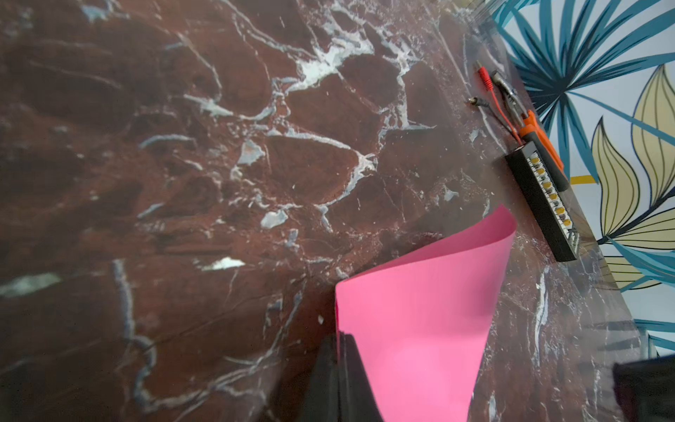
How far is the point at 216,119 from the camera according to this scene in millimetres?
108

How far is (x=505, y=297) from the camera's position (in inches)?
8.03

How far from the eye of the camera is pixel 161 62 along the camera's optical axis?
0.336 ft

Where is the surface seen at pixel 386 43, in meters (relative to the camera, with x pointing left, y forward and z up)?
(-0.047, 0.221, 0.146)

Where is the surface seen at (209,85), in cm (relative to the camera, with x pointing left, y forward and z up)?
(6.0, 11.2, 5.5)

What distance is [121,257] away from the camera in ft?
0.25

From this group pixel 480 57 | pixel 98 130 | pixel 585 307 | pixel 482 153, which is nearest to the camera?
pixel 98 130

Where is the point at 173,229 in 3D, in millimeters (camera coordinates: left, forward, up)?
(60, 87, -7)

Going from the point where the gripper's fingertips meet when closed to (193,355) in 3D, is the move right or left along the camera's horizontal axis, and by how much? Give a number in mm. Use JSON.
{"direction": "left", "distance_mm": 49}

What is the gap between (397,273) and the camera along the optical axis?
0.424 ft

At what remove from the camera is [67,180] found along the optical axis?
7.5 centimetres

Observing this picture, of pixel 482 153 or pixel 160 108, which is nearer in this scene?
pixel 160 108

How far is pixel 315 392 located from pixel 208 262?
5.7 cm

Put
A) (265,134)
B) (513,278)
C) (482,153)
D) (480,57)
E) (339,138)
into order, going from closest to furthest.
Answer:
(265,134) < (339,138) < (513,278) < (482,153) < (480,57)

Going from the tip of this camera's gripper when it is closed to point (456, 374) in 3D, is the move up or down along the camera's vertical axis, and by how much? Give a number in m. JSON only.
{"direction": "down", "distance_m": 0.041}

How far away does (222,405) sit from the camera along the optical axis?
80 mm

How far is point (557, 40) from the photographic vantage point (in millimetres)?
501

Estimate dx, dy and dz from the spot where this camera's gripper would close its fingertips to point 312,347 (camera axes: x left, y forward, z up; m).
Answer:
(0.011, 0.006, -0.005)

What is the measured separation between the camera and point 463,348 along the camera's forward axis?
0.482 ft

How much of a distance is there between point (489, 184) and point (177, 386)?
29.1 cm

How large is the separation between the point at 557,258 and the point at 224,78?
400mm

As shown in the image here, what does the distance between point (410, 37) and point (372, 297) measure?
0.26 metres

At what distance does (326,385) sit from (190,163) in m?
0.09

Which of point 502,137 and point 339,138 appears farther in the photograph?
point 502,137

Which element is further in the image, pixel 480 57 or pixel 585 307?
pixel 480 57

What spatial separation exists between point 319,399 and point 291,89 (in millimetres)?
139

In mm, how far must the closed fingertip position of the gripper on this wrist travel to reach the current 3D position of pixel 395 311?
41
